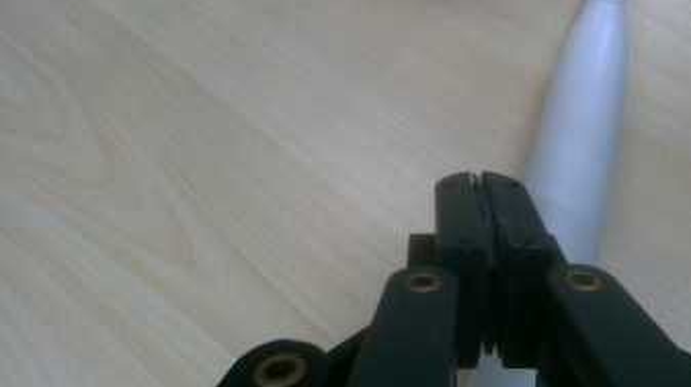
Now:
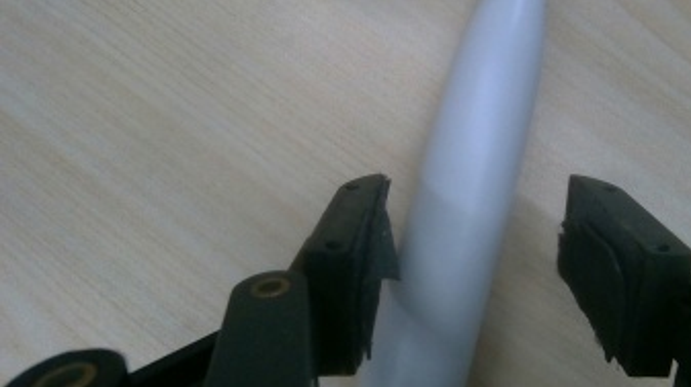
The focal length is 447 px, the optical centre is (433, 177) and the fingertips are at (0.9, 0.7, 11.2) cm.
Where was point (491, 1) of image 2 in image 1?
[584, 22]
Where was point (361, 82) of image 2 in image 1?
[484, 78]
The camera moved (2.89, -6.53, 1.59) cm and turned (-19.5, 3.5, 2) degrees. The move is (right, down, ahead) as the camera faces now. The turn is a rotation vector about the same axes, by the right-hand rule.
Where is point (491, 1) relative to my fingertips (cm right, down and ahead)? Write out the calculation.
Match in image 1: (584, 22)
Lens distortion: small
With the camera's turn undone = (584, 22) rotated by (19.5, -3.5, -2) degrees = (572, -180)
Parallax in y = -180 − 1 = -181 px
Pixels from centre = -180 − 177 = -357 px
Depth = (focal length × move down − pixels from centre × move ahead) / parallax = (447 × (-6.53) − (-357) × 1.59) / (-181) = (-2918.91 − (-567.63)) / (-181) = -2351.28 / (-181) = 13.0 cm
Right of the camera = (x − centre x) × depth / focal length = (491 − 433) × 13.0 / 447 = 1.7 cm
Down from the camera = (y − centre y) × depth / focal length = (1 − 177) × 13.0 / 447 = -5.1 cm
Offset = (right, down, depth) − fingertips = (1.7, -5.1, 13.0) − (0.9, 0.7, 11.2) = (0.8, -5.8, 1.8) cm
Between the fingers? no
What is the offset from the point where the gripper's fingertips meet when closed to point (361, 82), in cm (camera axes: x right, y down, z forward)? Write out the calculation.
Match in image 1: (484, 78)
Lens distortion: small
With the camera's turn undone = (484, 78) rotated by (19.5, -3.5, -2) degrees = (455, -103)
Parallax in y = -103 − 82 = -185 px
Pixels from centre = -103 − 177 = -280 px
Depth = (focal length × move down − pixels from centre × move ahead) / parallax = (447 × (-6.53) − (-280) × 1.59) / (-185) = (-2918.91 − (-445.2)) / (-185) = -2473.71 / (-185) = 13.4 cm
Right of the camera = (x − centre x) × depth / focal length = (361 − 433) × 13.4 / 447 = -2.2 cm
Down from the camera = (y − centre y) × depth / focal length = (82 − 177) × 13.4 / 447 = -2.8 cm
Offset = (right, down, depth) − fingertips = (-2.2, -2.8, 13.4) − (0.9, 0.7, 11.2) = (-3.1, -3.5, 2.2) cm
Between the fingers? no
